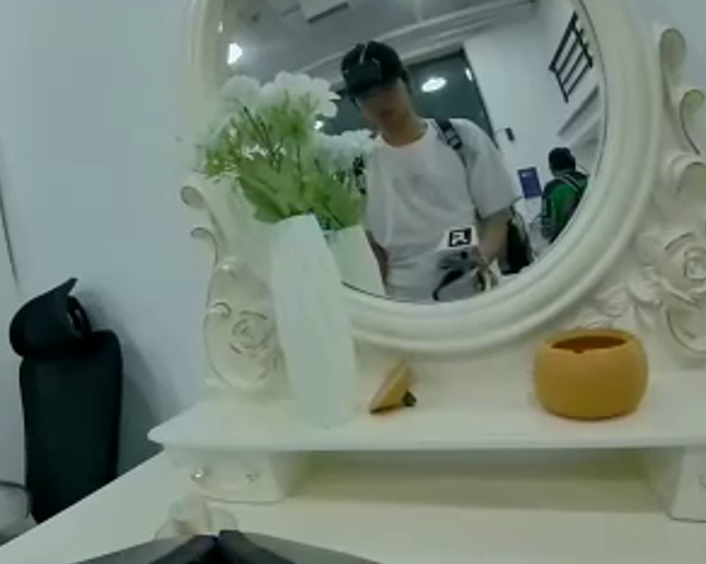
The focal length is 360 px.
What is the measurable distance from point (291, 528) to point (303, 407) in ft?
0.414

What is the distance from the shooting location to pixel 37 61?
29.70 inches

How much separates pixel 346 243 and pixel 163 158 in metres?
0.380

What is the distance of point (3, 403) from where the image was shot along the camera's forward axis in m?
0.698

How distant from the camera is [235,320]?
47.3 centimetres

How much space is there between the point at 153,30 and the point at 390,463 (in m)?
0.853

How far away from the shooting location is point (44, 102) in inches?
29.41

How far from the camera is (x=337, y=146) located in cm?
49.6

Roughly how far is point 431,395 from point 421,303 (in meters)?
0.099

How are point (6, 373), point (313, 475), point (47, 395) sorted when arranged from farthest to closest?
point (6, 373), point (47, 395), point (313, 475)

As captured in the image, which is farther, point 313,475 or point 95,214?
point 95,214

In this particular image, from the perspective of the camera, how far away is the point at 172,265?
2.026 ft

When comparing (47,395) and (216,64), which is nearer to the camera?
(216,64)

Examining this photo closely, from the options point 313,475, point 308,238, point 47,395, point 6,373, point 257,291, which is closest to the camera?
point 308,238

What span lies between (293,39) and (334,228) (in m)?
0.265

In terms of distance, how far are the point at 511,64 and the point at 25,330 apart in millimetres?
1069

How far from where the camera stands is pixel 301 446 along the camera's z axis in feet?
1.083

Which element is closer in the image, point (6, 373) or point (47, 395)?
point (47, 395)

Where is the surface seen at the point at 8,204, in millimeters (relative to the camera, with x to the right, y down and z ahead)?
(-1069, -314, 846)

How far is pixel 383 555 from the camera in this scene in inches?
10.58

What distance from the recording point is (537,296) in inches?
14.37

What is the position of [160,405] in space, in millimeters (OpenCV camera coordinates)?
(-394, 255, 658)

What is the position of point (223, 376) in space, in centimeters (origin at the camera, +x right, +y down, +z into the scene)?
(-18.0, 13.3, 48.3)
